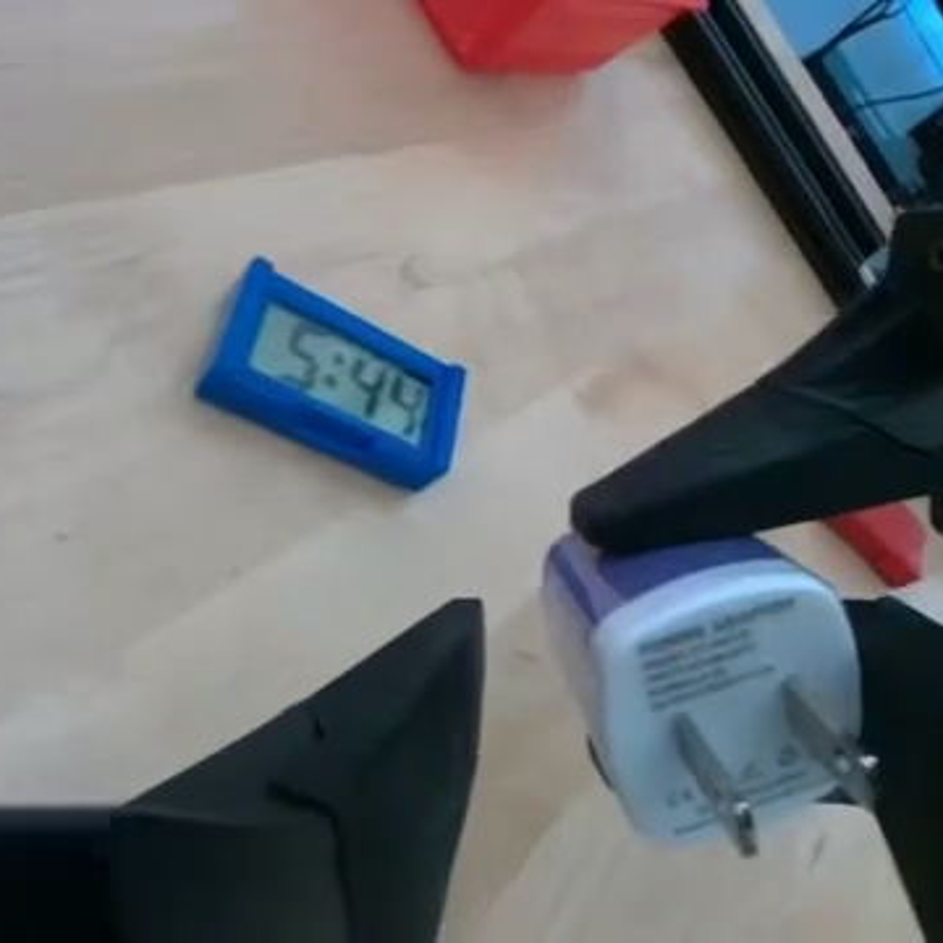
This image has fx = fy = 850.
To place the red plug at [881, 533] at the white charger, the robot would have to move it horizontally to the left in the image.
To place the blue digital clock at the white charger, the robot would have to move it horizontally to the right in the image.
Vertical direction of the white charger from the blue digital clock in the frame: down
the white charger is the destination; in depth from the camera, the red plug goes closer
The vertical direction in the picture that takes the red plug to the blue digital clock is up.
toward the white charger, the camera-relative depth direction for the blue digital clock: closer
